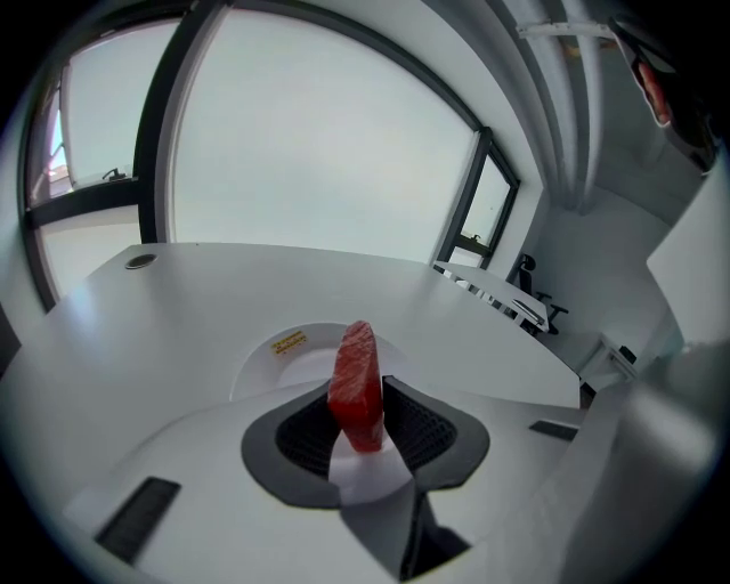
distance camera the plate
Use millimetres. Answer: ~142 mm
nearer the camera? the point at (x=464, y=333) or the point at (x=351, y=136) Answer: the point at (x=464, y=333)
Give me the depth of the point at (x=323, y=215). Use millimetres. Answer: ~740 mm
